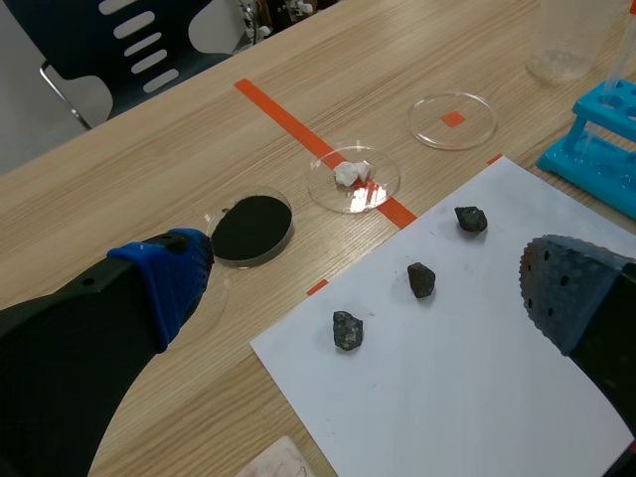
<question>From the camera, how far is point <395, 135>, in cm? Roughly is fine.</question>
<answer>roughly 42 cm</answer>
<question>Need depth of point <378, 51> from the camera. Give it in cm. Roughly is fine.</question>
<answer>roughly 51 cm</answer>
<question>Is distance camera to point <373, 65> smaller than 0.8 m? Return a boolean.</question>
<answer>true</answer>
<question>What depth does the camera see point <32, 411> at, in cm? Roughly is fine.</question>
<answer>roughly 6 cm</answer>
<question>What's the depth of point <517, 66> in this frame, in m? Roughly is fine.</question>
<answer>roughly 0.46 m</answer>
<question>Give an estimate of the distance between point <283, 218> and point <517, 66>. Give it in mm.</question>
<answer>roughly 337 mm</answer>
